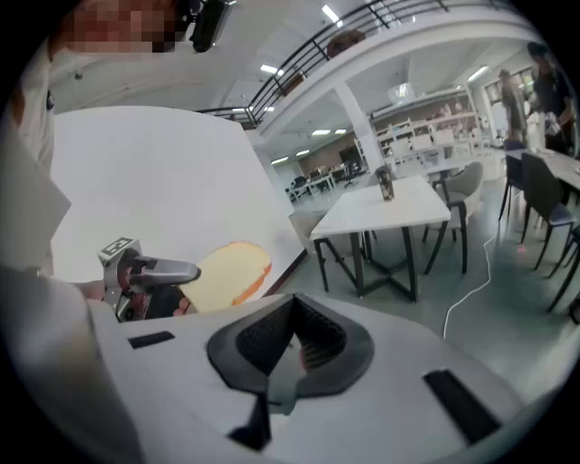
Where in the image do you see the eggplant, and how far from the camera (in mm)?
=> No eggplant in this image
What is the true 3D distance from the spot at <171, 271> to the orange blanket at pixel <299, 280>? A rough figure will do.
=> No orange blanket in view
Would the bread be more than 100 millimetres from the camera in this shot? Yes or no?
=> Yes
